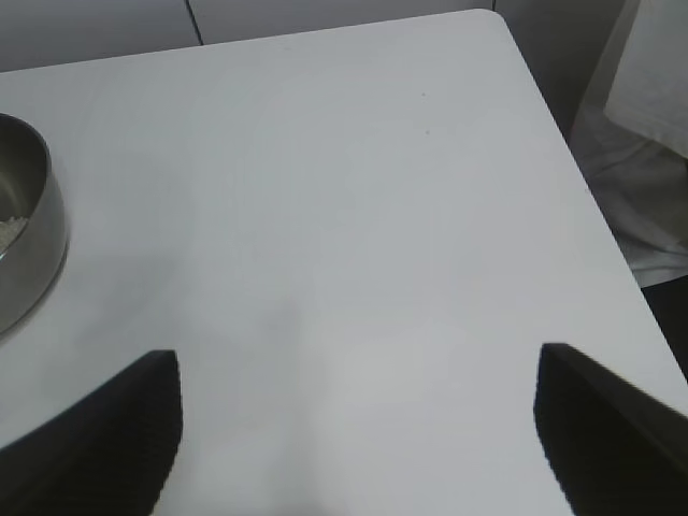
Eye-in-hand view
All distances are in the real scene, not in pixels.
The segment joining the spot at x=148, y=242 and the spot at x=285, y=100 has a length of 217 mm.
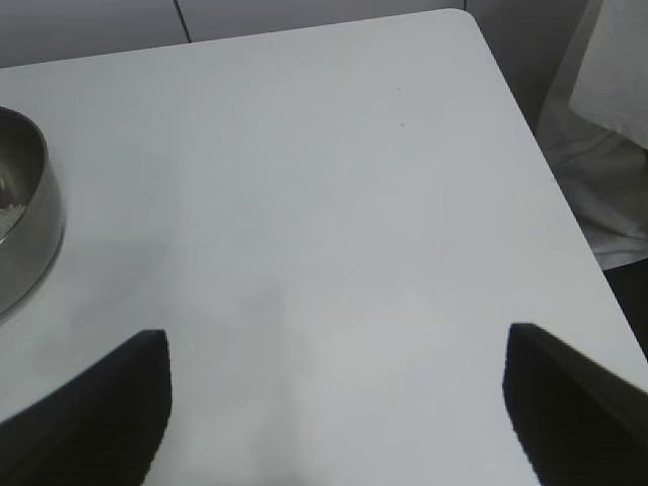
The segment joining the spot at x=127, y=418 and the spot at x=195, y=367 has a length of 276 mm.
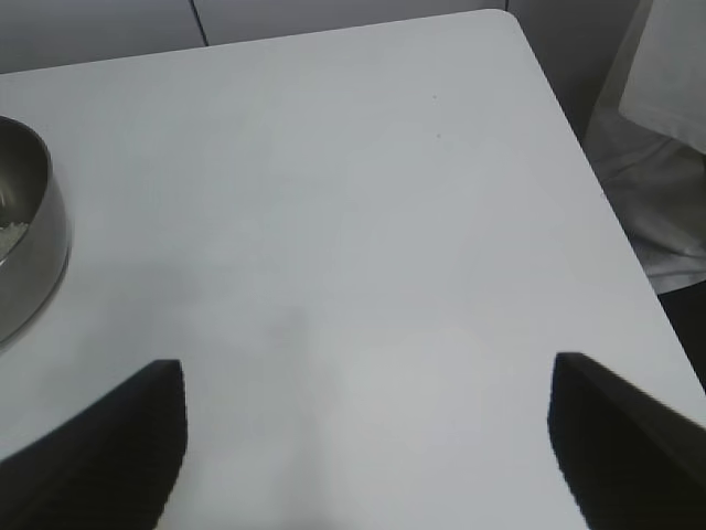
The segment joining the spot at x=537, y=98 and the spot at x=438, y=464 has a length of 385 mm.
